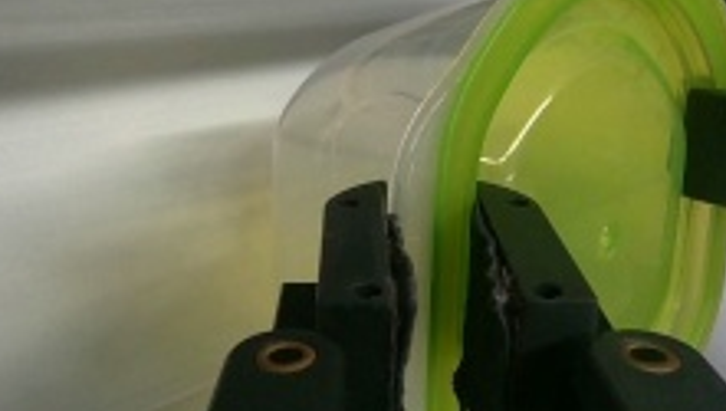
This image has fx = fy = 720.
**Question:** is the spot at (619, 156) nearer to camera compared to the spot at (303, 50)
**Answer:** Yes

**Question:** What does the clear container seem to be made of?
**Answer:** Transparent plastic

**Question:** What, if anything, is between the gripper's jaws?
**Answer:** The green-rimmed edge of a lidded container is between the jaws.

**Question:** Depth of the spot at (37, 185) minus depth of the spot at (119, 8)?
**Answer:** Around -4.5 cm

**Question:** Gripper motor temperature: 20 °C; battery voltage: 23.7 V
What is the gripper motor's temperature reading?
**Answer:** The gripper motor temperature reads 20 °C.

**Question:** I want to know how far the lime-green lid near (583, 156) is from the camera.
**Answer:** Around 15.0 cm

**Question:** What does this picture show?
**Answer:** A close-up of dark gripper jaws around the edge of a clear container with a lime-green lid, tipped on its side near a pale surface.

